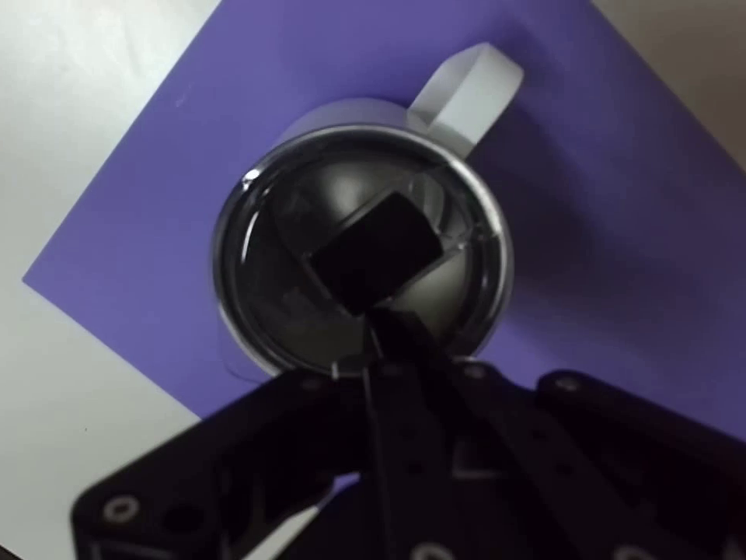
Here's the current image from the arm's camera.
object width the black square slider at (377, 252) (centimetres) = 2.4
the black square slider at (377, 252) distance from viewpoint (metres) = 0.167
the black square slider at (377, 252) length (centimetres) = 3.6
